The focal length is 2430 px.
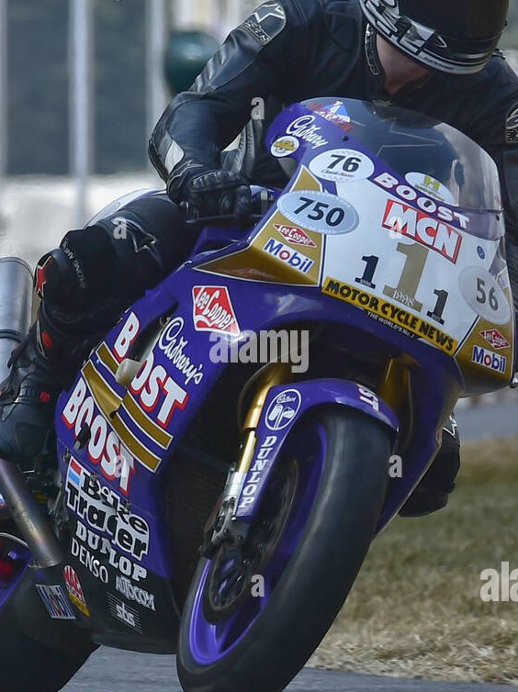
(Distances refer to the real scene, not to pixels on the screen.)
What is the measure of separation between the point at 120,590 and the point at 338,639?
6.26 ft

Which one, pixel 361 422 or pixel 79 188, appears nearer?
pixel 361 422

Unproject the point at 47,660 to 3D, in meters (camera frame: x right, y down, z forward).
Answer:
(-0.50, 0.75, 5.75)

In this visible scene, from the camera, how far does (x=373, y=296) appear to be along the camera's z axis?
4815 mm

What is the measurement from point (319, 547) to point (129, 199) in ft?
3.59

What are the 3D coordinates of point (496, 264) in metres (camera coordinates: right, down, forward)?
(0.49, -0.17, 5.06)

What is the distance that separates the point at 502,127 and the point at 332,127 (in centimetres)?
56

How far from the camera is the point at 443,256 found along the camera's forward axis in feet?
16.1

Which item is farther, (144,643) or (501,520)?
(501,520)

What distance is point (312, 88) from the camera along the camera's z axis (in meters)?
5.43

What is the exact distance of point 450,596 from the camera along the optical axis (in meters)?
7.66

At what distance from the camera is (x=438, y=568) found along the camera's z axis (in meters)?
8.35

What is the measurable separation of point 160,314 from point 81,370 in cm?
36

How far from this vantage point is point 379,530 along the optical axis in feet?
16.0

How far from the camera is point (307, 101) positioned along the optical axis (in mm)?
5186

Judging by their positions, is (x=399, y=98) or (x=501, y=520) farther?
(x=501, y=520)

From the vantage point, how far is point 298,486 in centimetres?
475

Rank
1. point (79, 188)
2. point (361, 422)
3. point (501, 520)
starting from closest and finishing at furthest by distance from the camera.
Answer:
1. point (361, 422)
2. point (501, 520)
3. point (79, 188)

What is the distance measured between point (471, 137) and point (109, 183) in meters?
40.1

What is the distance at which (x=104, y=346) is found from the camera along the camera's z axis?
5.27 meters

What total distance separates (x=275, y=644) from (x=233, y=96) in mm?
1329

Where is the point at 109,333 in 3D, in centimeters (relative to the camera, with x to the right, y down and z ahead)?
(-32, -3, 526)

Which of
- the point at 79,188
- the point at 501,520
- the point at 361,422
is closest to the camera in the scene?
the point at 361,422
